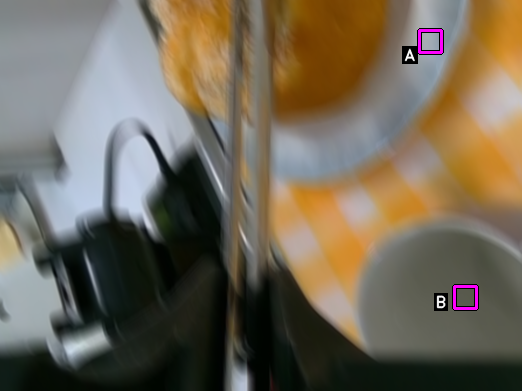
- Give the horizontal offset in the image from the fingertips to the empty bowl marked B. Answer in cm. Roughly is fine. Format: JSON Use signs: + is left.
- {"left_cm": -11}
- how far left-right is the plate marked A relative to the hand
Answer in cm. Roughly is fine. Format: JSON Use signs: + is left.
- {"left_cm": -9}
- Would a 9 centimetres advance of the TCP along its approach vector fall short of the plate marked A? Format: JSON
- {"answer": true}
